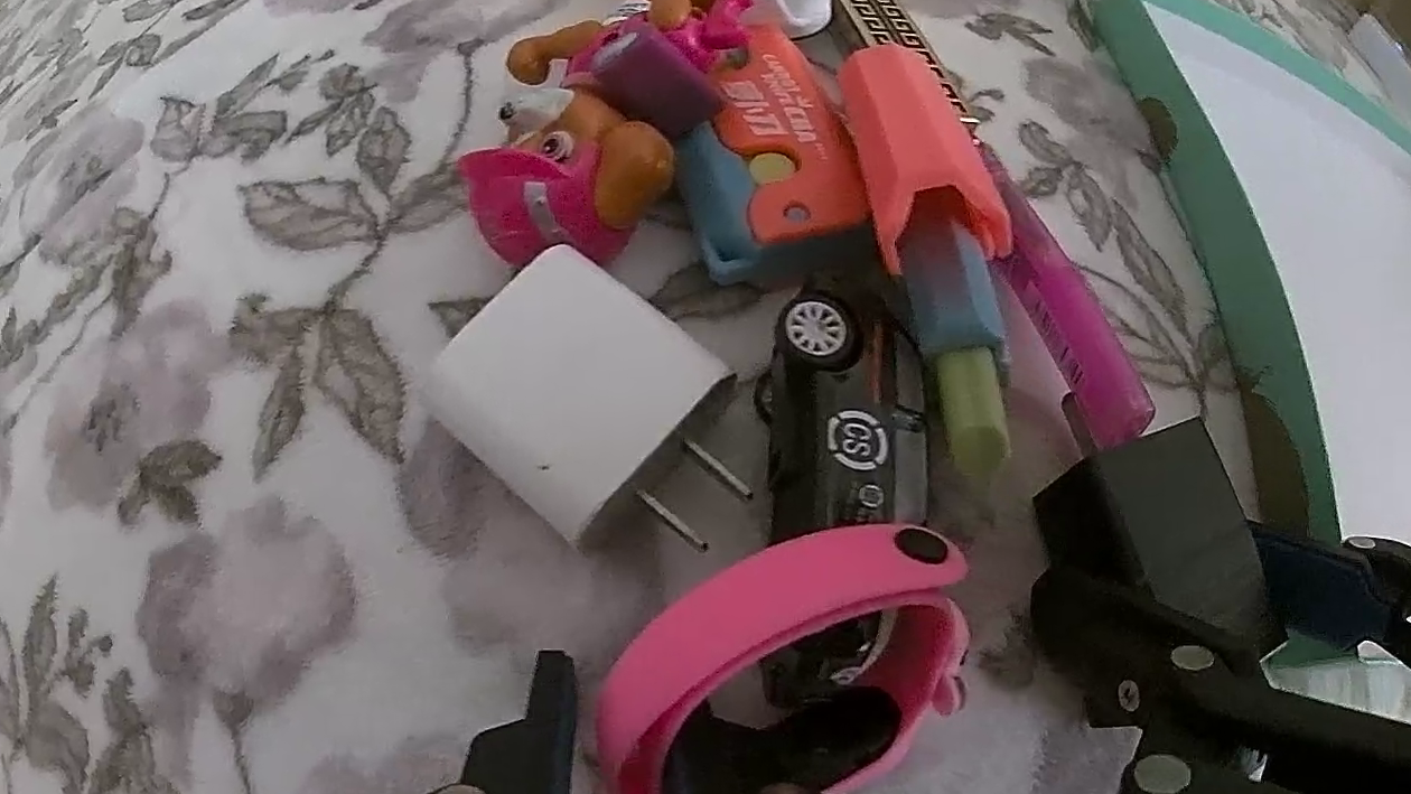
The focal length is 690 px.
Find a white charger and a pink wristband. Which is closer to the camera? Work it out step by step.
White charger: at (576, 390), depth: about 11.7 cm
Pink wristband: at (800, 587), depth: about 9.0 cm
Compare the depths: 9.0 < 11.7
Answer: pink wristband
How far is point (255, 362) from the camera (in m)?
0.158
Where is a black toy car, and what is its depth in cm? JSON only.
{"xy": [843, 410], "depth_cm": 10.6}
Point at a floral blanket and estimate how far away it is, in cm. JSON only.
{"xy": [128, 557], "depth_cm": 14.8}
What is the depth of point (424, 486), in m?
0.143
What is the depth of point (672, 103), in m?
0.130
